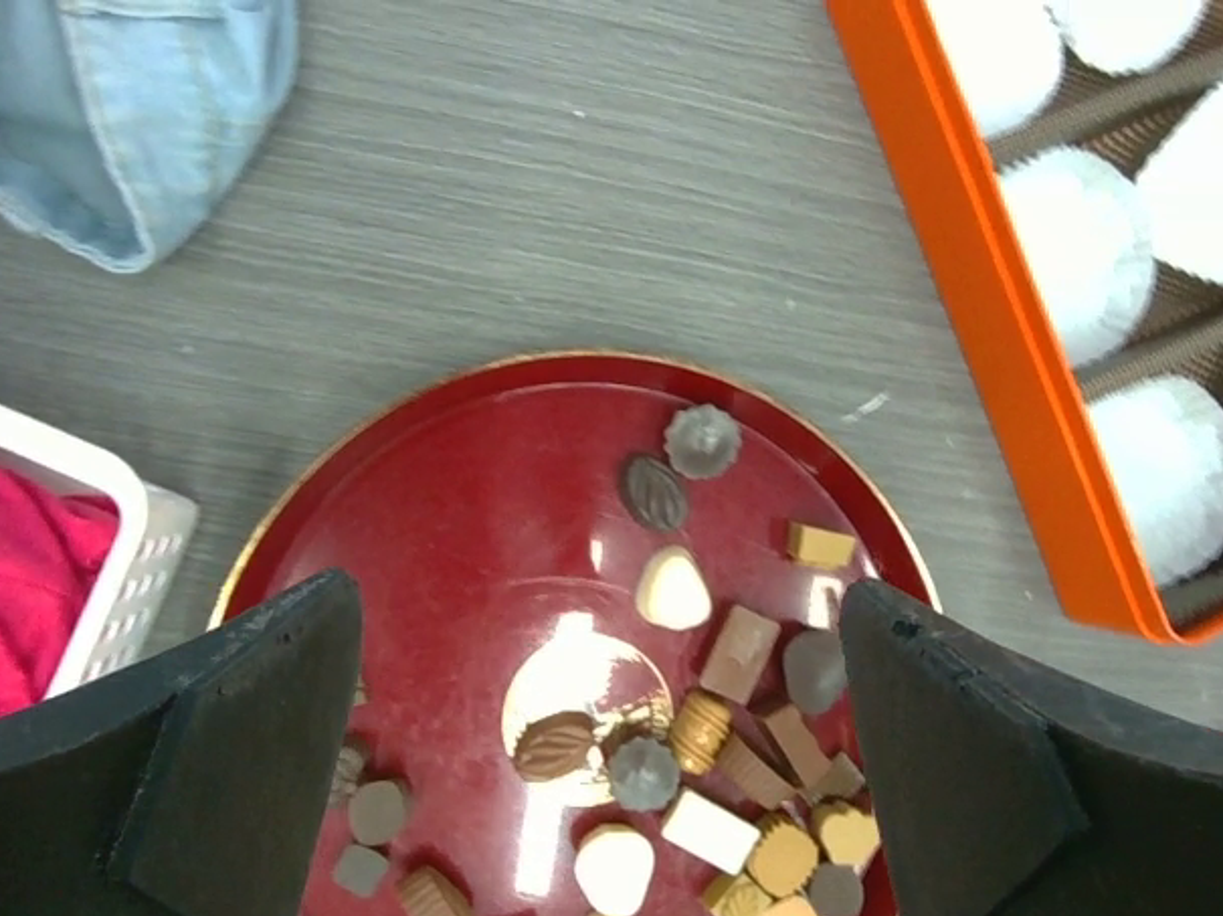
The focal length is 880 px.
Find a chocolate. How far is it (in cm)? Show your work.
Pixel: (651, 490)
Edge pixels: (652, 458), (652, 528)
Size in the image = 528 - 458 = 70 px
Actual size ≈ 2.9 cm
Depth = focal length × actual size / size in the image = 880 × 2.9 / 70 = 36.5 cm
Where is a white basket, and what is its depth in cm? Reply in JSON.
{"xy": [73, 466], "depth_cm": 26.3}
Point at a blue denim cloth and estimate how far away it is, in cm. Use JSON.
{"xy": [98, 102], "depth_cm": 29.8}
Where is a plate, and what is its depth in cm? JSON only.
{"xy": [459, 504], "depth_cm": 35.8}
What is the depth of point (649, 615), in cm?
35.8
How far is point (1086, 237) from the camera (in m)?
0.381
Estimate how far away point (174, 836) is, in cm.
8.7
